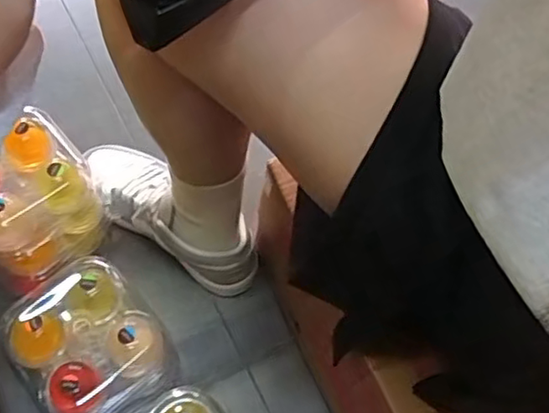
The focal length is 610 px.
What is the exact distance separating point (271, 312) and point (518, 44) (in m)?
0.47

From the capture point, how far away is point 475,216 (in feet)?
1.17

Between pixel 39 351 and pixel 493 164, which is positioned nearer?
pixel 493 164

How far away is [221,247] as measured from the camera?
2.100 feet

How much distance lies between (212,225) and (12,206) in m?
0.20

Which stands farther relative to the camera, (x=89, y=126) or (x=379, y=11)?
(x=89, y=126)

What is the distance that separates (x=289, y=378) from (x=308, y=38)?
415mm

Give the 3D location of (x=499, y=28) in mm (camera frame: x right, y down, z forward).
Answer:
(105, -84, 299)

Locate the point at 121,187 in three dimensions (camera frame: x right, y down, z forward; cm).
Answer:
(-17.6, -2.2, 69.1)

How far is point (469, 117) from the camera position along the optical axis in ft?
1.11

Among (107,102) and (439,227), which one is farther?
(107,102)

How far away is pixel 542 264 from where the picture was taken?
0.32 m

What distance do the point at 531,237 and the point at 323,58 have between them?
162 millimetres

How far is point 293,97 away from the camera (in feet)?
1.32

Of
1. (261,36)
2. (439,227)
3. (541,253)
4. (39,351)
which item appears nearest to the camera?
(541,253)

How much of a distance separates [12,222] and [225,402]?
11.41 inches

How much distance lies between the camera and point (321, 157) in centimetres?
43.0

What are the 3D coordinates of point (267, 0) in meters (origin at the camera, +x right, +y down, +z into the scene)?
(-0.004, -0.126, 0.372)

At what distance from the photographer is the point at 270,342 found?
693mm

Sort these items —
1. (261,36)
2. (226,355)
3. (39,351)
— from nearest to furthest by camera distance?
1. (261,36)
2. (39,351)
3. (226,355)

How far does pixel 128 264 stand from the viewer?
69.5cm

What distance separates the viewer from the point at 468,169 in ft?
1.15

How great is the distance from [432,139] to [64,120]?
1.746 ft
